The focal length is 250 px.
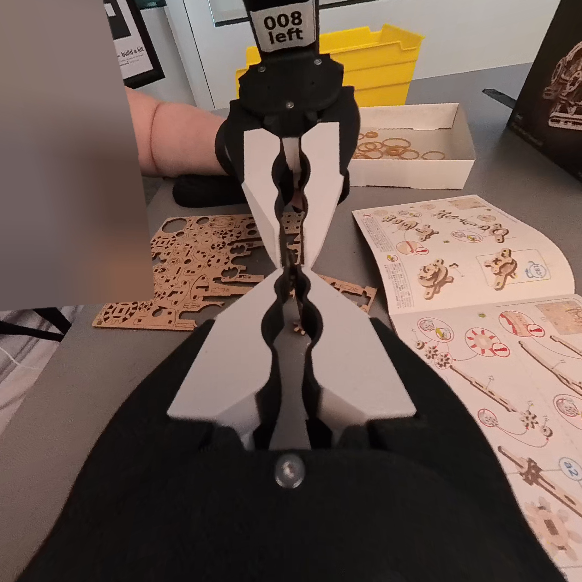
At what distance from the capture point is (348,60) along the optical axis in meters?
0.384

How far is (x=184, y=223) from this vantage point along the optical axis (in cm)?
32.4

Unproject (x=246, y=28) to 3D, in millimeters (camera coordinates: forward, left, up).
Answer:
(2080, 359, 2109)

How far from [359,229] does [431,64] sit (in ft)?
9.697

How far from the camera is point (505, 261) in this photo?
7.96 inches

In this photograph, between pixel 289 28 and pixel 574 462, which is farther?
pixel 289 28

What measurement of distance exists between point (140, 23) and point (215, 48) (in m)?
2.023

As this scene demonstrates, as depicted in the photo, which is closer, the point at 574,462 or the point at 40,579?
the point at 40,579

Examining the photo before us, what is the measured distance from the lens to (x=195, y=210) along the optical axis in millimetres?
343

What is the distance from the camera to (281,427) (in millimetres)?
160

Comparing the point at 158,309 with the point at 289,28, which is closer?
the point at 289,28

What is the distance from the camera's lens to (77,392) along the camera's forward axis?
0.193 meters

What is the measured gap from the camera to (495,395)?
6.11 inches

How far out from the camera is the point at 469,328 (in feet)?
0.602

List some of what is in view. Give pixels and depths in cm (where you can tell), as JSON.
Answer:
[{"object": "dark box", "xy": [565, 89], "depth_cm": 28.8}, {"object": "thin dark wooden axle", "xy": [295, 299]}]

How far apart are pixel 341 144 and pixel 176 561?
19.2 cm

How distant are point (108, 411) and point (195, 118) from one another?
0.331 meters

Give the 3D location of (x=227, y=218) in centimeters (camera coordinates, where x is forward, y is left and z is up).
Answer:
(31.5, 7.8, 8.8)
